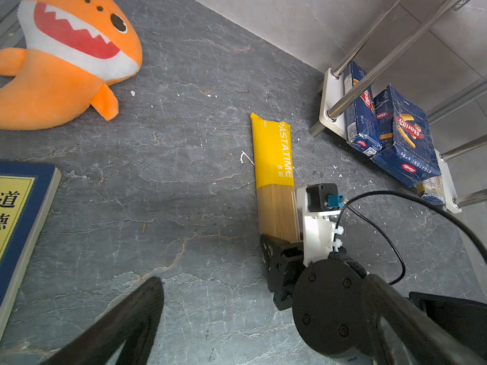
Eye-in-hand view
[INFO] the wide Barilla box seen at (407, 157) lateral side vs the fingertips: Right
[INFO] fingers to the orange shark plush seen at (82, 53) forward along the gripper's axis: 22.4 centimetres
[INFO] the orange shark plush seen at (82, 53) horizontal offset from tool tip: Left: 21.8 centimetres
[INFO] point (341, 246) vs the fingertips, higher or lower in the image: Higher
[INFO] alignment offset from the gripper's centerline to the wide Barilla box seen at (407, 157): Right: 30.0 centimetres / down: 7.5 centimetres
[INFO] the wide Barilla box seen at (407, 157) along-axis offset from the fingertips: 32.6 centimetres
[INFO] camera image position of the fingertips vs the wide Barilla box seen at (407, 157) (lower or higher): Lower
